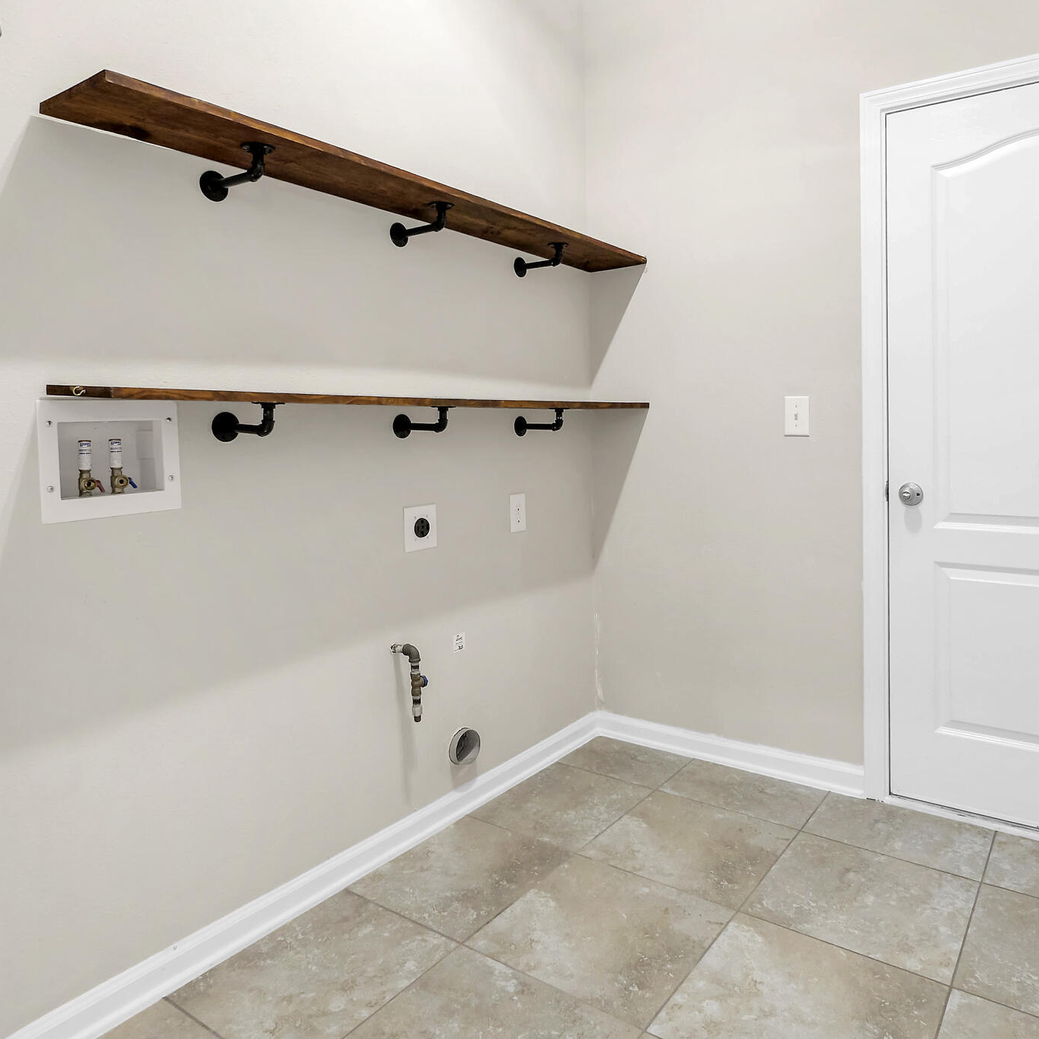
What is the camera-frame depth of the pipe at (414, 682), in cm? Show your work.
Edges: (395, 643), (419, 722)
True size parallel to the image plane ≈ 22.2 cm
Size in pixels = √((419 − 395)² + (722 − 643)²) = 83 px
Focal length ≈ 760 px
Distance = focal length × true size / size in pixels = 760 × 22.2 / 83 = 203.3 cm
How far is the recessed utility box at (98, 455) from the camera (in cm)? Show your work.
Edges: (37, 457), (179, 457)
True size parallel to the image plane ≈ 28.1 cm
Size in pixels = 179 − 37 = 142 px
Distance = focal length × true size / size in pixels = 760 × 28.1 / 142 = 150.4 cm
